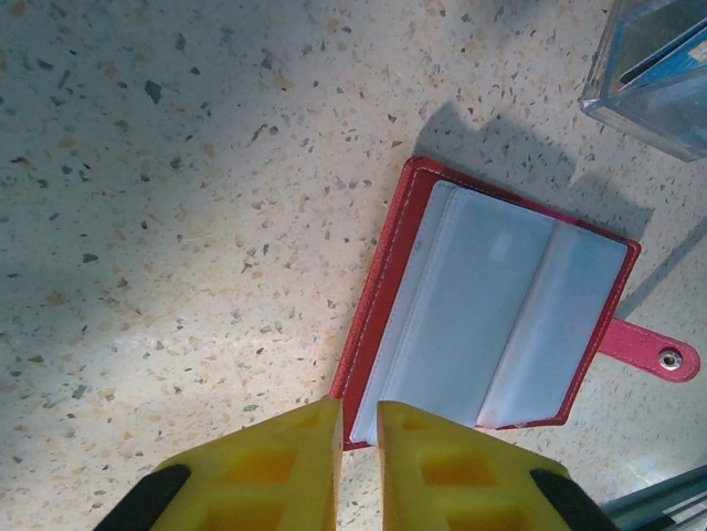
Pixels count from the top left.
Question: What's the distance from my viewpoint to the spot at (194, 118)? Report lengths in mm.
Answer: 99 millimetres

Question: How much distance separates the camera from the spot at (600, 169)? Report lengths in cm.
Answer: 18.7 centimetres

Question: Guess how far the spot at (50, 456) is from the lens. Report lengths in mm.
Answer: 108 millimetres

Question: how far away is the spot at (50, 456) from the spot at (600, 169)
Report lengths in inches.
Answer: 8.7 inches

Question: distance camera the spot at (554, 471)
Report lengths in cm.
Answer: 6.2 centimetres

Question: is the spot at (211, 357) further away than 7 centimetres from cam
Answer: yes

